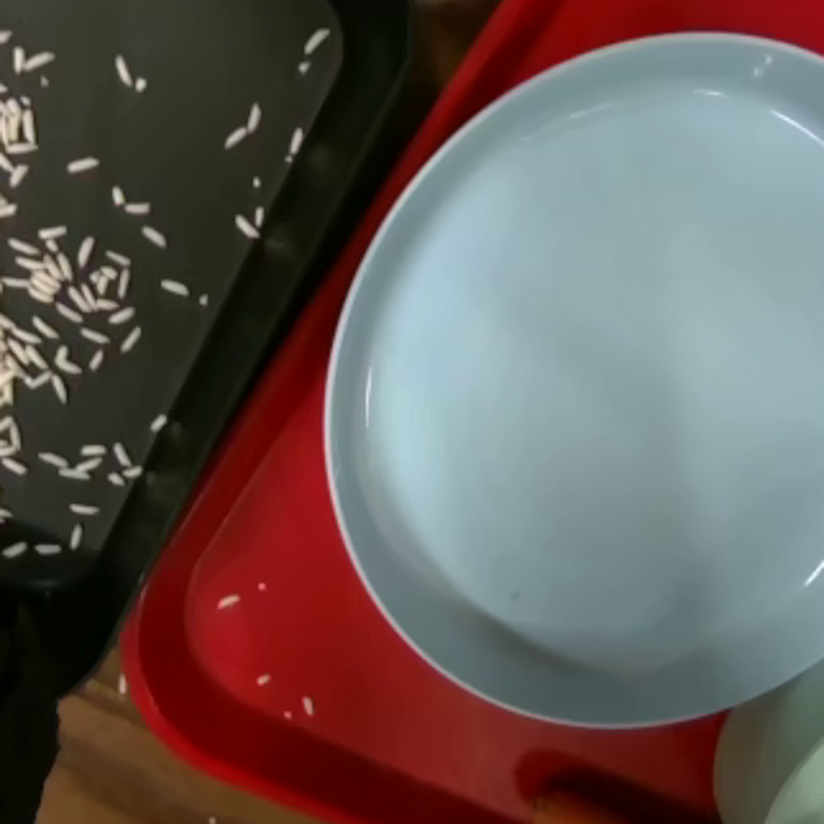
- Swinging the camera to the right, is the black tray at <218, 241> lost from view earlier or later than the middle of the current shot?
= earlier
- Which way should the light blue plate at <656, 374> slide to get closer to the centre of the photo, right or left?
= left
